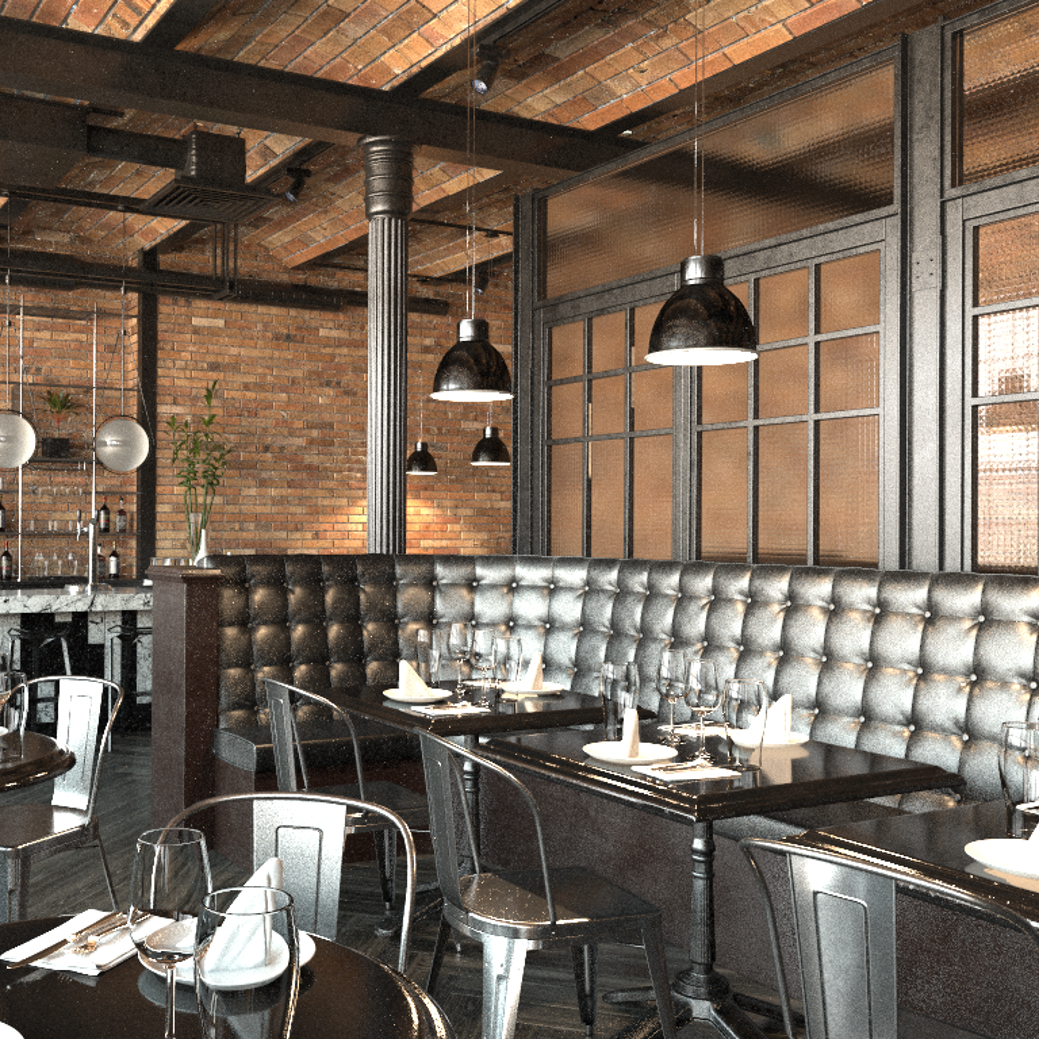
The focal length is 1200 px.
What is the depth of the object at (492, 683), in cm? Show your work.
Edges: (459, 683), (522, 684)
Physical size ~ 23.0 cm
Apparent size = sqrt((522 - 459)**2 + (684 - 683)**2) = 63 px
Distance from the camera = focal length * physical size / apparent size = 1200 * 23.0 / 63 = 438.1 cm
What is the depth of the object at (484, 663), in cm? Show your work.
Edges: (487, 627), (490, 709)
Physical size ~ 26.3 cm
Apparent size = sqrt((490 - 487)**2 + (709 - 627)**2) = 82 px
Distance from the camera = focal length * physical size / apparent size = 1200 * 26.3 / 82 = 384.9 cm
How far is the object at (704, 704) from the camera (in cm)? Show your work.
Edges: (710, 660), (699, 761)
Physical size ~ 25.5 cm
Apparent size = sqrt((710 - 699)**2 + (761 - 660)**2) = 102 px
Distance from the camera = focal length * physical size / apparent size = 1200 * 25.5 / 102 = 300.0 cm
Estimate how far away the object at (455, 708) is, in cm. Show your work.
Edges: (414, 712), (486, 706)
Physical size ~ 22.6 cm
Apparent size = sqrt((486 - 414)**2 + (712 - 706)**2) = 72 px
Distance from the camera = focal length * physical size / apparent size = 1200 * 22.6 / 72 = 376.7 cm
